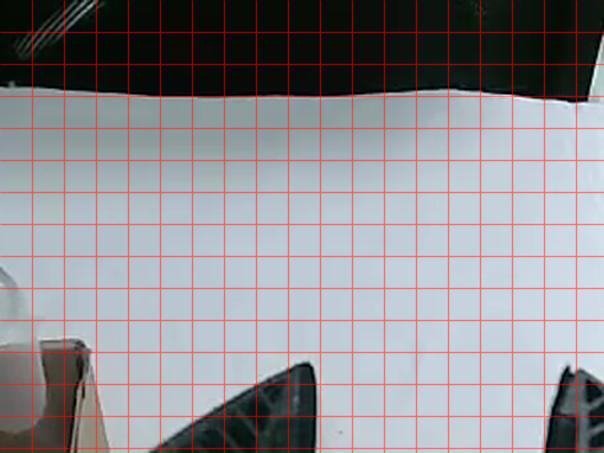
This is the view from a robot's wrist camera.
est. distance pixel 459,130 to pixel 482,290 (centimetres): 11.9
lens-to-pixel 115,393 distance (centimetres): 29.9
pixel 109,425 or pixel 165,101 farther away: pixel 165,101
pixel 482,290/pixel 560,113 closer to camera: pixel 482,290
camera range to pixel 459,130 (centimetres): 42.7
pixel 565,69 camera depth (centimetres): 57.4
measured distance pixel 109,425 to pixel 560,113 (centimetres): 26.4
